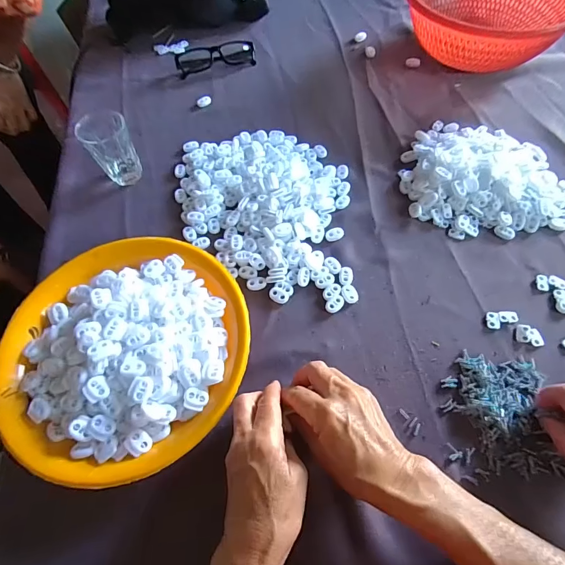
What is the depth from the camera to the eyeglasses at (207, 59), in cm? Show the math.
Opposite edges: (175, 66), (254, 50)
True size parallel to the image plane: about 13.3 cm
Size in the image = sqrt((254 - 175)^2 + (66 - 50)^2) = 81 px
Focal length: about 370 px
Depth = focal length * true size / size in the image = 370 * 13.3 / 81 = 60.8 cm
